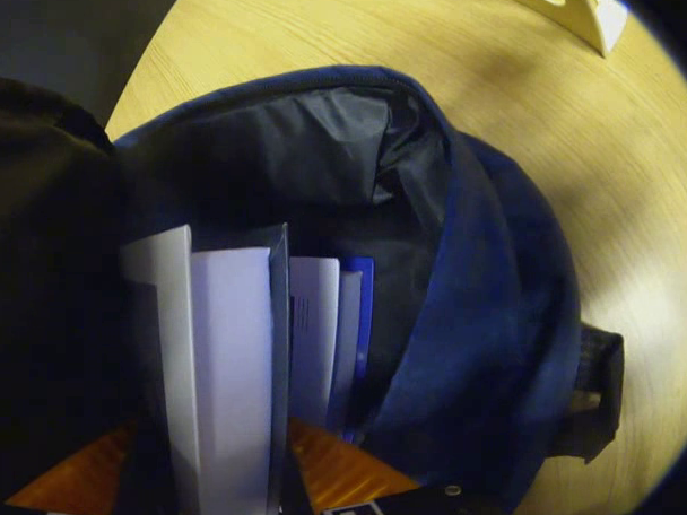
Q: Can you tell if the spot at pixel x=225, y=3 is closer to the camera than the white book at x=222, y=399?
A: No.
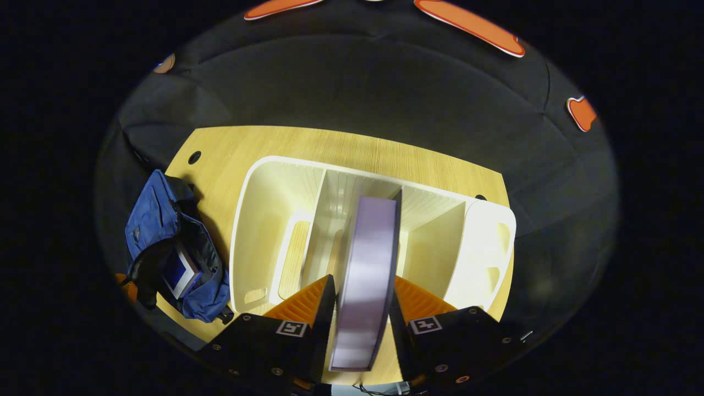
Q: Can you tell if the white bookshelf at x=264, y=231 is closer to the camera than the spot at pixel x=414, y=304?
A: No.
